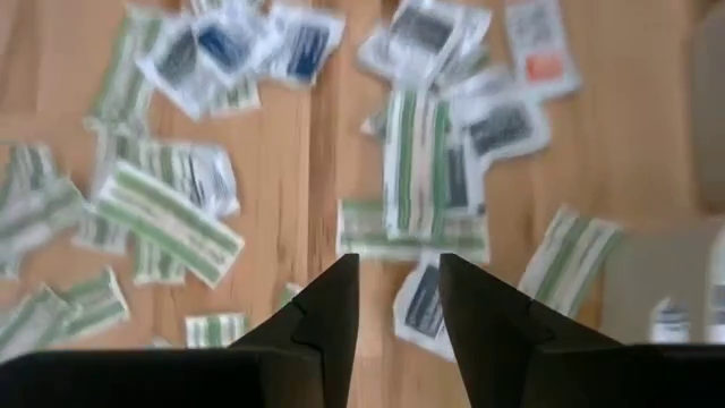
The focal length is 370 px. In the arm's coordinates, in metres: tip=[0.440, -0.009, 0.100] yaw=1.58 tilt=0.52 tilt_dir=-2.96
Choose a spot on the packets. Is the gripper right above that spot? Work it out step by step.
Packets: at (414, 169)
Going straight down, the gripper lands at: (402, 265)
Gap right in the image ≈ 0.007 m
Gap up in the image ≈ 0.055 m
Image right, in the arm's axes = (cos(yaw), sin(yaw)) = (cos(1.58), sin(1.58)) = (-0.009, 1.000)
Image up, in the arm's axes = (-sin(yaw), cos(yaw)) = (-1.000, -0.009)
Move = gap right × image right + gap up × image up = 0.007 × (-0.009, 1.000) + 0.055 × (-1.000, -0.009) = (-0.055, 0.007) m
Target = tip + move = (0.440, -0.009) + (-0.055, 0.007) = (0.385, -0.002) m
Distance to move = √((-0.055)² + 0.007²) = 0.055 m
Lined up (within 0.02 m)? 0.055 ≥ 0.02, so no
